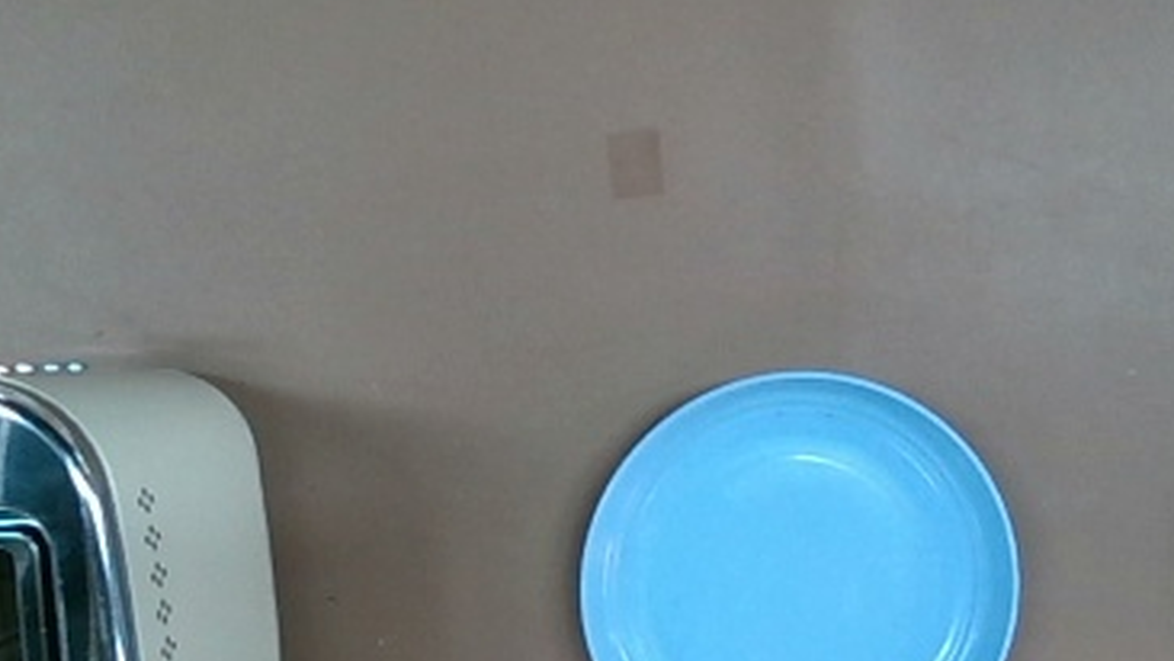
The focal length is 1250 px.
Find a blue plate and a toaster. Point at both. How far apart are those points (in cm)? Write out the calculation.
Blue plate: at (800, 559), depth ≈ 57.5 cm
Toaster: at (36, 531), depth ≈ 39.4 cm
Offset in the image plane ≈ 26.6 cm
Depth offset = 57.5 - 39.4 = 18.1 cm
Distance = √(offset in the image plane² + depth offset²) = √(26.6² + 18.1²) = 32.2 cm
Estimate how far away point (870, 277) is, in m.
0.567
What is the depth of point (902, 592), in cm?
57.6
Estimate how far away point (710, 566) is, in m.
0.574
